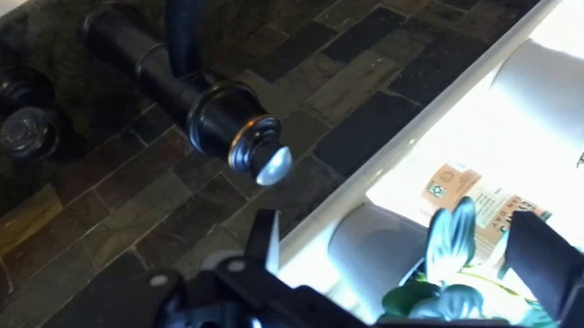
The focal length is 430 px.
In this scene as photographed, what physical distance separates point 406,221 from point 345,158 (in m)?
0.088

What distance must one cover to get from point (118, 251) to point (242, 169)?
16.6 cm

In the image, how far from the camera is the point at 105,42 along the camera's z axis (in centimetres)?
38.8

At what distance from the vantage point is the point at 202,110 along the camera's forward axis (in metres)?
0.284

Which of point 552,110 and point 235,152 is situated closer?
point 235,152

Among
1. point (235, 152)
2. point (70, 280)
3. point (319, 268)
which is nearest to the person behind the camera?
point (235, 152)

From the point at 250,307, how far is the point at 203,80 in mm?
227

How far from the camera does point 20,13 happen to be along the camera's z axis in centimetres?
37.0

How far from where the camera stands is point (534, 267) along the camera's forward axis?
137 mm

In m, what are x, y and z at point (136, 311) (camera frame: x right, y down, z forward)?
(-0.034, 0.033, 0.095)

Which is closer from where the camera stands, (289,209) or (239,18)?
(289,209)

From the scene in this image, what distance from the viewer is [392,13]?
0.477 m

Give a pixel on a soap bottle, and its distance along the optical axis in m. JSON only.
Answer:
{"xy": [451, 186], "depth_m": 0.338}

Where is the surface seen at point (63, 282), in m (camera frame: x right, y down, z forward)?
(-0.195, 0.102, 0.372)

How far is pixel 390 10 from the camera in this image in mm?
481

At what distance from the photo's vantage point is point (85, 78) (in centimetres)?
42.5

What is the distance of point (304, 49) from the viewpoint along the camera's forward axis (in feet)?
1.569

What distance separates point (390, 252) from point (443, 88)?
0.595ft
